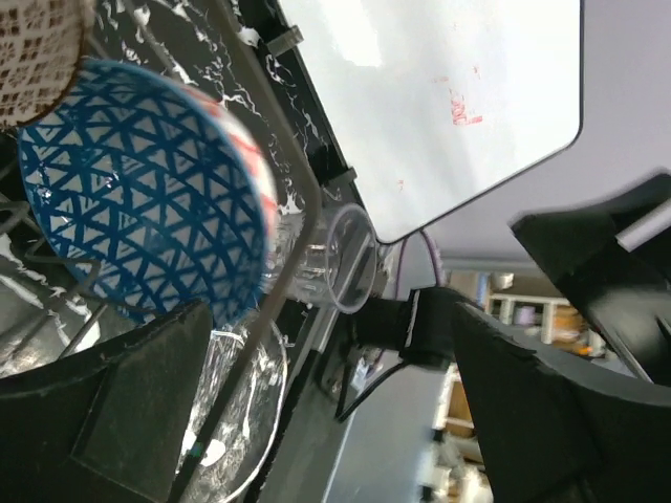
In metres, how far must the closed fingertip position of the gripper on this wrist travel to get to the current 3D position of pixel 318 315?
0.297

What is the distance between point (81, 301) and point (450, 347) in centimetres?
32.3

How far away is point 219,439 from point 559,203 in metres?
0.590

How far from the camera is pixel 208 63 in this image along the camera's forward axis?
0.302 metres

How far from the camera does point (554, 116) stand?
48.1 cm

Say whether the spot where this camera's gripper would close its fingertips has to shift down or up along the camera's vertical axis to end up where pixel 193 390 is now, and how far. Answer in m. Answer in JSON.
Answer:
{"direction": "down", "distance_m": 0.024}

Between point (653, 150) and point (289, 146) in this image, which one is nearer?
point (289, 146)

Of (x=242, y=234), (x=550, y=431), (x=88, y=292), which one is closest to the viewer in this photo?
(x=550, y=431)

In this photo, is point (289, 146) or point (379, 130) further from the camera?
point (379, 130)

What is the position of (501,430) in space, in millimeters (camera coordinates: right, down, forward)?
(42, 45, 104)

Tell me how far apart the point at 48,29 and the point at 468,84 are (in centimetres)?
39.1

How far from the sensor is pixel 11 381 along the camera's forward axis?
2.85 inches

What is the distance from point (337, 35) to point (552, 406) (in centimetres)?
36.3

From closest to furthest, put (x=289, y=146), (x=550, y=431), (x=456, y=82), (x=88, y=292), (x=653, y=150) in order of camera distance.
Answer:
1. (x=550, y=431)
2. (x=88, y=292)
3. (x=289, y=146)
4. (x=456, y=82)
5. (x=653, y=150)

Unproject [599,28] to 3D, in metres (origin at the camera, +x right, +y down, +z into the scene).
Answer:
(0.293, -0.253, 0.452)

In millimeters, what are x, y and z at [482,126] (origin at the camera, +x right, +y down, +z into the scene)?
(164, -146, 458)

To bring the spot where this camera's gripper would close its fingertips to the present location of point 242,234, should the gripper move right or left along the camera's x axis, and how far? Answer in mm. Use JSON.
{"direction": "left", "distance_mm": 36}

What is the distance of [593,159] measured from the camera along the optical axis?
56.6 cm

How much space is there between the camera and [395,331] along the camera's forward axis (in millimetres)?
453

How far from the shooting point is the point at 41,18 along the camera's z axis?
0.128 meters

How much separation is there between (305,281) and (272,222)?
6.43 inches

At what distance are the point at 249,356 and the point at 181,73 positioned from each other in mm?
226

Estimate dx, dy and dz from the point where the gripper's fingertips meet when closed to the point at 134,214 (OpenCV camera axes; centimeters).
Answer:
(-9.0, -3.8, 3.6)

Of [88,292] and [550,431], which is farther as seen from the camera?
[88,292]

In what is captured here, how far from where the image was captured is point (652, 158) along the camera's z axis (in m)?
0.537

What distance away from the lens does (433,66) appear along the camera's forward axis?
404 mm

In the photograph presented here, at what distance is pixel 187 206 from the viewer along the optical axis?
6.93 inches
